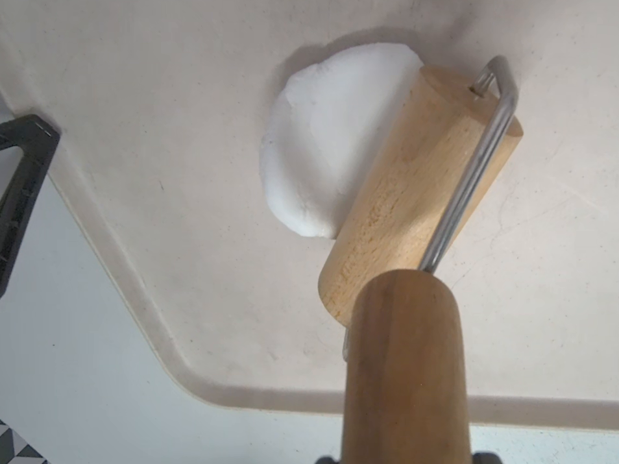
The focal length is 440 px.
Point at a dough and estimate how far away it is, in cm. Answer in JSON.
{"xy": [323, 137], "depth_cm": 19.2}
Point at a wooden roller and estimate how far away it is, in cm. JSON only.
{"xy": [424, 192], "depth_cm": 14.3}
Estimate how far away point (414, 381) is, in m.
0.083
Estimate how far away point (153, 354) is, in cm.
32.4
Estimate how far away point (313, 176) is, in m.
0.199
